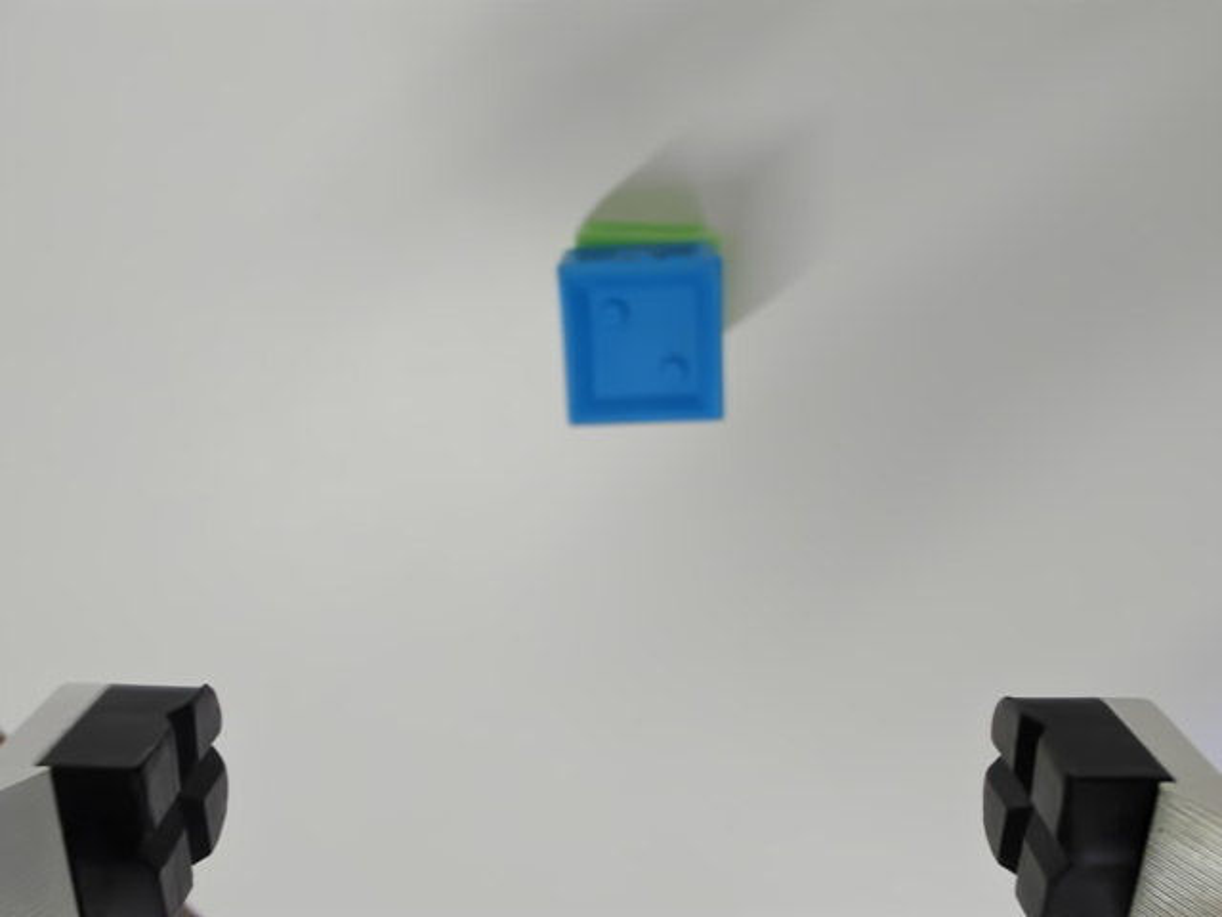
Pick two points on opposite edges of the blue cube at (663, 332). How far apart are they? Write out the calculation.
True size ≈ 5.1 cm
Opposite edges: (565, 336), (720, 331)
Size in pixels = √((720 − 565)² + (336 − 331)²) = 155 px
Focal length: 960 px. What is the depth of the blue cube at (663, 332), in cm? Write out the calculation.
Depth = focal length × true size ÷ size in pixels = 960 × 5.1 ÷ 155 = 31.6 cm
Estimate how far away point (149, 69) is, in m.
0.395
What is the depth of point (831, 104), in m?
0.393
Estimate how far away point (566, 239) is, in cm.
41.2
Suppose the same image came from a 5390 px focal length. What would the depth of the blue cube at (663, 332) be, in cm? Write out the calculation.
Depth = focal length × true size ÷ size in pixels = 5390 × 5.1 ÷ 155 = 177.3 cm
